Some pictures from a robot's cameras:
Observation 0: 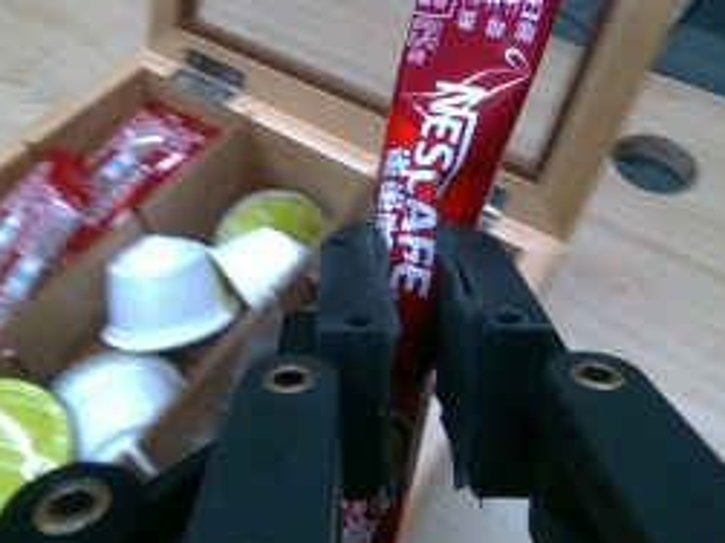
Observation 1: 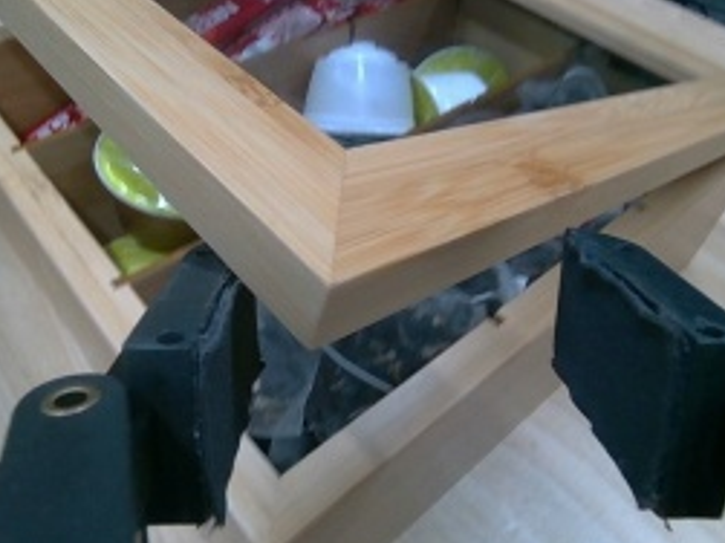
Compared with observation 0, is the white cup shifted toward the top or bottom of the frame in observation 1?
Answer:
Top.
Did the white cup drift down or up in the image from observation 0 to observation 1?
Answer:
Up.
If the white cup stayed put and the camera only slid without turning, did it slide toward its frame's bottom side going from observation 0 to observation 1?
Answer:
Yes.
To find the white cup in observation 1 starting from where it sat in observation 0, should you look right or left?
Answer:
Right.
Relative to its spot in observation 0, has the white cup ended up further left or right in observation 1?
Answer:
Right.
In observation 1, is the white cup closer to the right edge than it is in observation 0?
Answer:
Yes.
